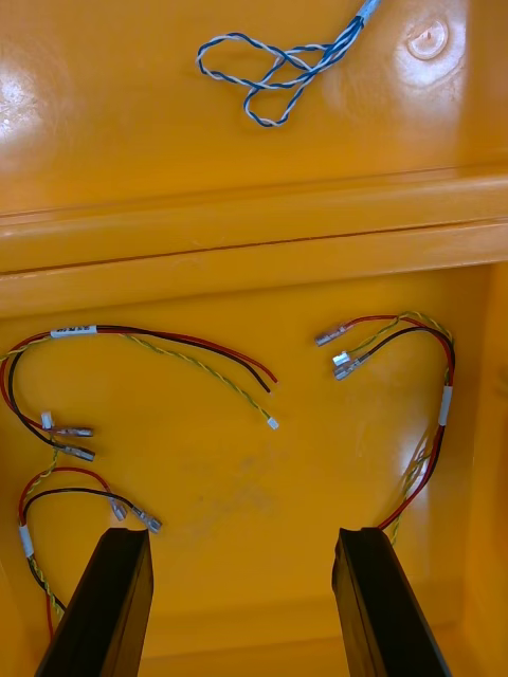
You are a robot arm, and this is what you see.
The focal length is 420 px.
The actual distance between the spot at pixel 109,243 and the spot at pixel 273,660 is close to 30.8 cm.
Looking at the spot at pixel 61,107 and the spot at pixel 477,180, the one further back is the spot at pixel 61,107.
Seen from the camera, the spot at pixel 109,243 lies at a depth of 14.2 cm.
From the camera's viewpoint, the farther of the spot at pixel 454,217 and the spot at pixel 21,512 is the spot at pixel 21,512.
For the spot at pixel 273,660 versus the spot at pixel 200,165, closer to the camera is the spot at pixel 200,165.
